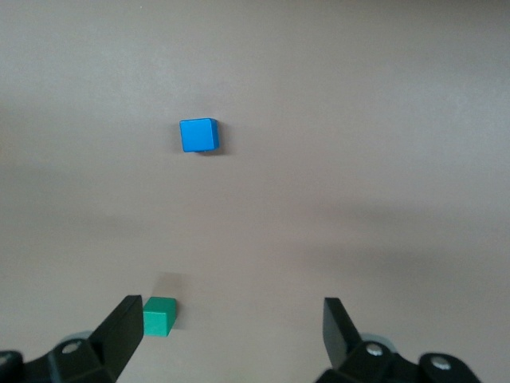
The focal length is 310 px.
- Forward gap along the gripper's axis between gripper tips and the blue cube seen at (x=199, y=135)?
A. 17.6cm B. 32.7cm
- B
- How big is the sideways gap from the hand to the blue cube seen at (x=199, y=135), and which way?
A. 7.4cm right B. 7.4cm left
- B
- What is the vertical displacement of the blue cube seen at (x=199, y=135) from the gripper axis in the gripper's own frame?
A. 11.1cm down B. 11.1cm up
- B
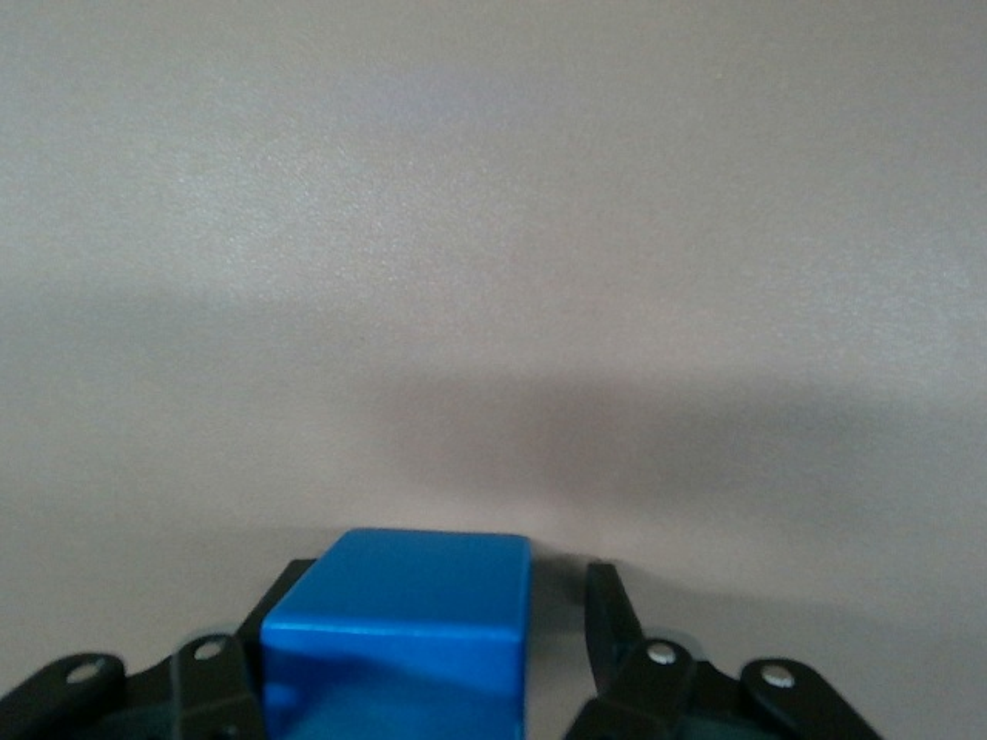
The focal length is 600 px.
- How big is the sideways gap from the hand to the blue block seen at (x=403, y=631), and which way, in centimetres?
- 0.7cm left
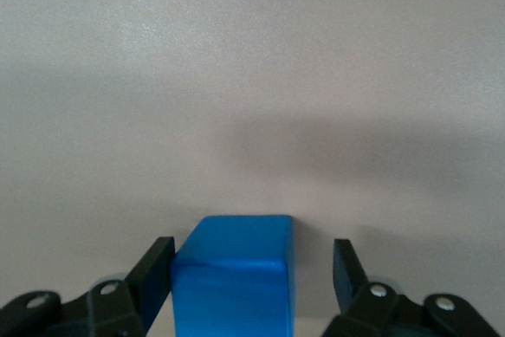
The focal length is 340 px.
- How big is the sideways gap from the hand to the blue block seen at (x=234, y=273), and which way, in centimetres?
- 0.8cm left
